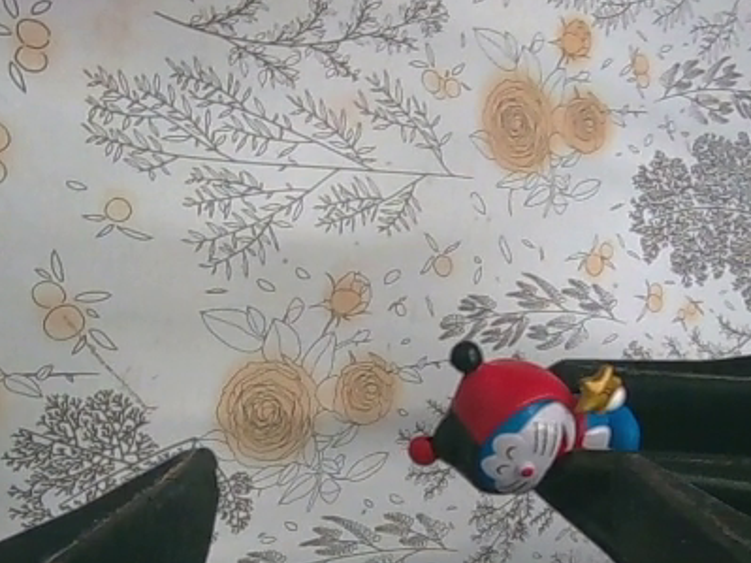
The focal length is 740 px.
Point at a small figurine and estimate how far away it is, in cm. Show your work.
Position in the image: (514, 418)
Endpoints: (516, 493), (538, 366)
Apparent size = √((538 - 516)² + (493 - 366)²) = 129 px
Actual size ≈ 2.6 cm
Distance from the camera = focal length · actual size / apparent size = 740 · 2.6 / 129 = 14.9 cm
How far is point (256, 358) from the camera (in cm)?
27.7
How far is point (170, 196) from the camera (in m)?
0.26
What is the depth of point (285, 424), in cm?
28.5
